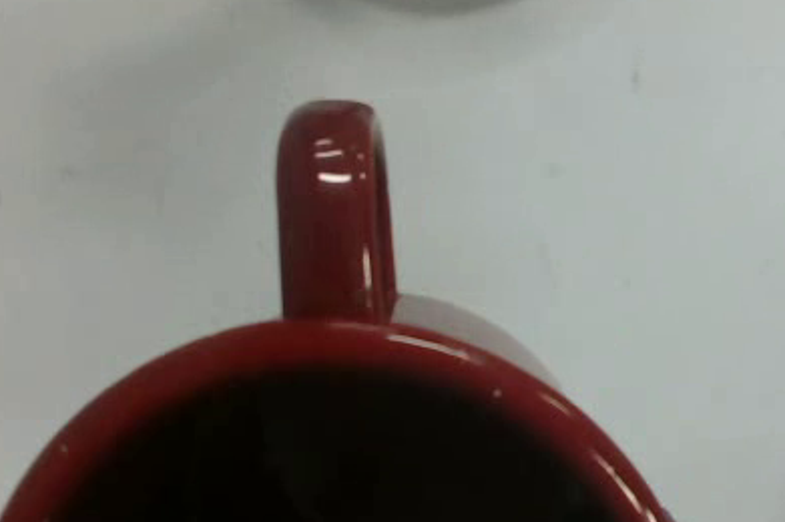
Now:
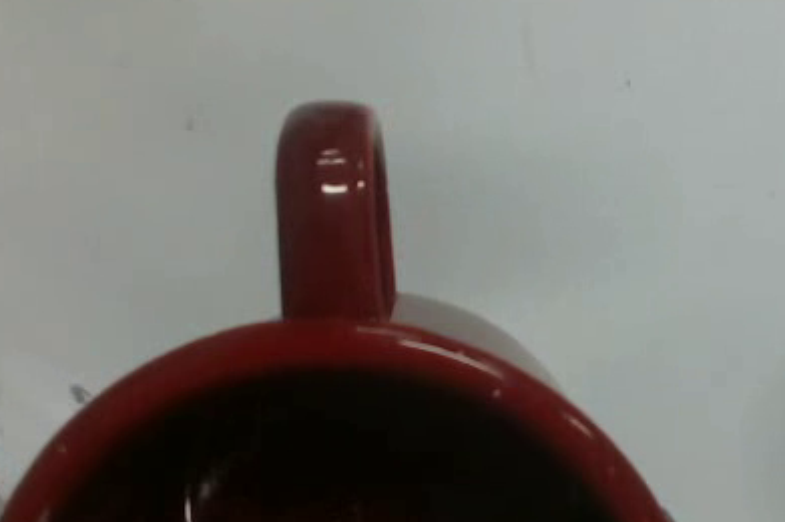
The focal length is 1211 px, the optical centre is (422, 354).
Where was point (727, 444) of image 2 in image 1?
out of view
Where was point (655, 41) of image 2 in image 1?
[658, 231]
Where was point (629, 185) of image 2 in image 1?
[651, 345]
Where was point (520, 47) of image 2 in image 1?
[550, 244]
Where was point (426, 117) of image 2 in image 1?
[479, 305]
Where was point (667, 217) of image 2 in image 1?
[685, 368]
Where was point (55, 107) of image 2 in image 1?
[174, 325]
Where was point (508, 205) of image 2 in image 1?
[554, 370]
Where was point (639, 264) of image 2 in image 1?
[667, 408]
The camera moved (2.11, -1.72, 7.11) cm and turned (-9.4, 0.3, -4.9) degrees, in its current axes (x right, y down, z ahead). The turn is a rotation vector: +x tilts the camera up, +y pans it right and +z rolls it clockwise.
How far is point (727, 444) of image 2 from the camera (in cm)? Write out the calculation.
Match in image 1: out of view, so can't triangulate
Depth by eye ≈ 33.2 cm
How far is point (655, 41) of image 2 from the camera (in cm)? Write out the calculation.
Match in image 1: (658, 231)
Lens distortion: small
Corrected for the turn = (658, 231) rotated by (9.4, -0.3, 4.9) degrees = (677, 47)
Shift in x = 677 − 655 = 22 px
Pixels from centre = 677 − 422 = 255 px
Depth = (focal length × move right − pixels from centre × move ahead) / shift = (1211 × 2.11 − 255 × 7.11) / 22 = (2555.21 − 1813.05) / 22 = 742.16 / 22 = 33.7 cm
